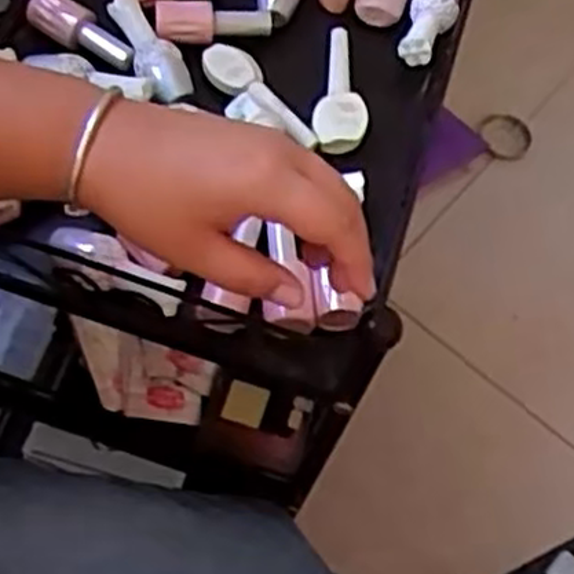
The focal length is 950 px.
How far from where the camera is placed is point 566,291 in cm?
138.7

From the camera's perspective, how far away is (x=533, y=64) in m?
1.535

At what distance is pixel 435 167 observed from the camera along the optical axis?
56.79 inches

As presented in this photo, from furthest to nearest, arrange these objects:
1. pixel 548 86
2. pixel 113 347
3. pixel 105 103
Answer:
pixel 548 86 > pixel 113 347 > pixel 105 103

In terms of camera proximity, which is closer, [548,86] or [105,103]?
[105,103]

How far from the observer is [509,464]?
1.227 meters

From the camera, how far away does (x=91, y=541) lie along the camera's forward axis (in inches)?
24.48

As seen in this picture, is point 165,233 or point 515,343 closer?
point 165,233

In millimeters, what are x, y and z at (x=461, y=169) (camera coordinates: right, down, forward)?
(263, -177, 1457)

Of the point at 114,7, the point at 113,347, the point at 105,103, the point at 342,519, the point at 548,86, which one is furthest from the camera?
the point at 548,86

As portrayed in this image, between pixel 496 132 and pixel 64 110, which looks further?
pixel 496 132

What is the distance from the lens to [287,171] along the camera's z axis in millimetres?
437

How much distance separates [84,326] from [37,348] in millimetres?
44

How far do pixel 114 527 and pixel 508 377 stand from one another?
87.3 centimetres

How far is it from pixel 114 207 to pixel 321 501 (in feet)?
2.926

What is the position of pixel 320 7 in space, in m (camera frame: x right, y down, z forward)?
(0.025, -0.213, 0.722)

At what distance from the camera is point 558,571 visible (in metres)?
0.919

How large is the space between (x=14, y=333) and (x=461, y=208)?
0.819m

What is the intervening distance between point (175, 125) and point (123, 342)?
1.376 ft

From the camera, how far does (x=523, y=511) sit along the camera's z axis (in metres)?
1.210

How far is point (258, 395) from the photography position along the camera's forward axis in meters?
0.848

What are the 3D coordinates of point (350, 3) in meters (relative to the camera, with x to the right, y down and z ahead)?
(0.047, -0.213, 0.713)

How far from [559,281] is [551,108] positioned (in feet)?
1.007
